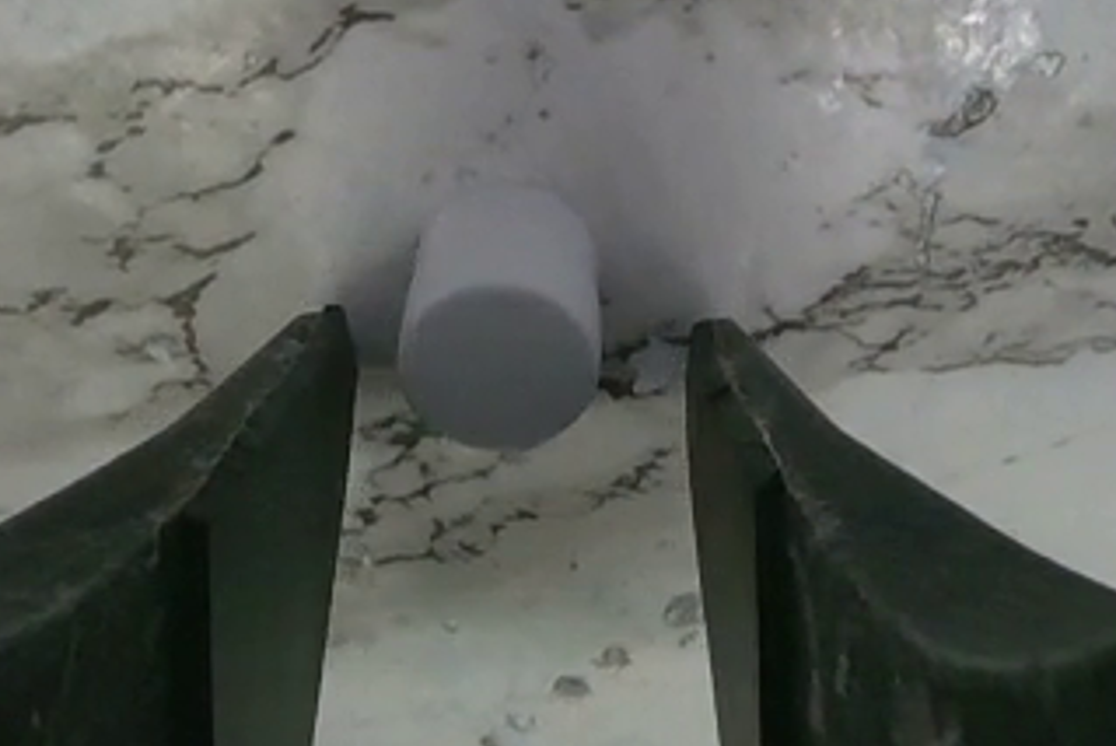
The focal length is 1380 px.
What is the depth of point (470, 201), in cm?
14.6
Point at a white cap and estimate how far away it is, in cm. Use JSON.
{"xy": [502, 306], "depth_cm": 13.2}
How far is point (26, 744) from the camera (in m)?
0.065
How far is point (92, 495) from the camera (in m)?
0.097
